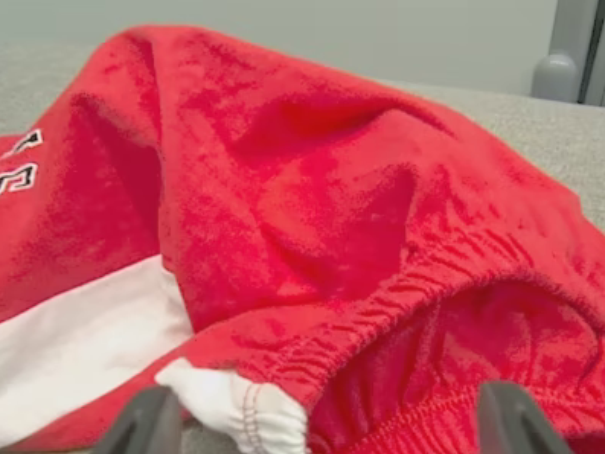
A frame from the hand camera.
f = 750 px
Which of these two is further from the camera: the point at 538,366, the point at 236,92?
The point at 236,92.

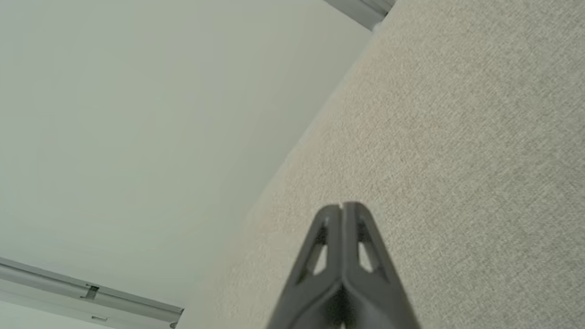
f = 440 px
Which of these two is further from the camera: the point at 439,261, the point at 262,301?
The point at 262,301.

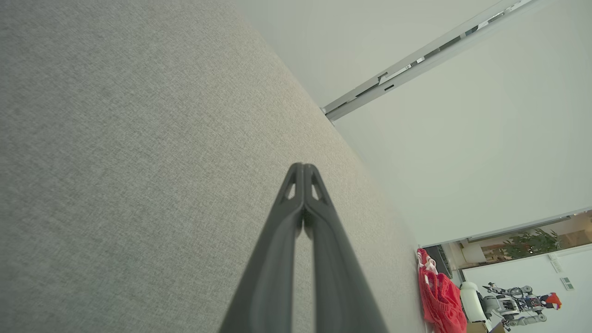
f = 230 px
Which of these two is further from the camera: the point at 255,174, the point at 465,252?
The point at 465,252.

